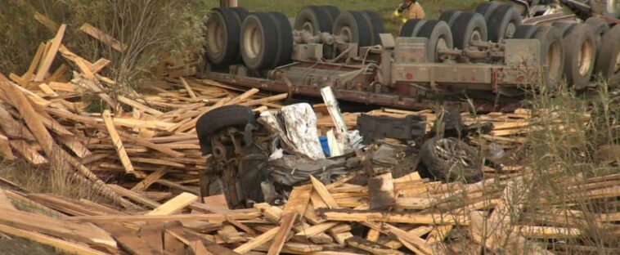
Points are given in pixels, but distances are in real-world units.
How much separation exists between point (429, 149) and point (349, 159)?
0.82 metres

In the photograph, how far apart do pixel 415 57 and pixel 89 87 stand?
4433 millimetres

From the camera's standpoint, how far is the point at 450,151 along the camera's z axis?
9281 millimetres

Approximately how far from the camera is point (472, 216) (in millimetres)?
7449

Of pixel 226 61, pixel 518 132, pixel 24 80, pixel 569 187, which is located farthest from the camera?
pixel 226 61

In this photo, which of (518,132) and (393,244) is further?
(518,132)

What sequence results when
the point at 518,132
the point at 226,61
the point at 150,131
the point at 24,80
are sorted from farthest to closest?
the point at 226,61, the point at 24,80, the point at 150,131, the point at 518,132

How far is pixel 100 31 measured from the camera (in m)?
15.9

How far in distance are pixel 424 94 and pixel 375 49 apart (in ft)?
6.96

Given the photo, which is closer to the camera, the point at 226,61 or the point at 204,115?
the point at 204,115

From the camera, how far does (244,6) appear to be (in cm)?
2852

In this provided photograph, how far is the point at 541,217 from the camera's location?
6512mm

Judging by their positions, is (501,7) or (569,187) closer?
(569,187)

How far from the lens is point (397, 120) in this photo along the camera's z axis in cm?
1020

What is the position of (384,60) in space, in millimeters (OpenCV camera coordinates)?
(1051, -936, 13984)

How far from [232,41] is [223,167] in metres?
7.71

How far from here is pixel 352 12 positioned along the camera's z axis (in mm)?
16750

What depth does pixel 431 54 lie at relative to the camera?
45.3ft

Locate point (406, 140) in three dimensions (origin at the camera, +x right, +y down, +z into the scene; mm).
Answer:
(985, 129, 10117)

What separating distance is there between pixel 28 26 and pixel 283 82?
446 centimetres

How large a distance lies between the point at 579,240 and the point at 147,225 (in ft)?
10.5

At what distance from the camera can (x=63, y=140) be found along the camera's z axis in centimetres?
1103

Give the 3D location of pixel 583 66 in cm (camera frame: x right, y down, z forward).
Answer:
(392, -87, 1425)
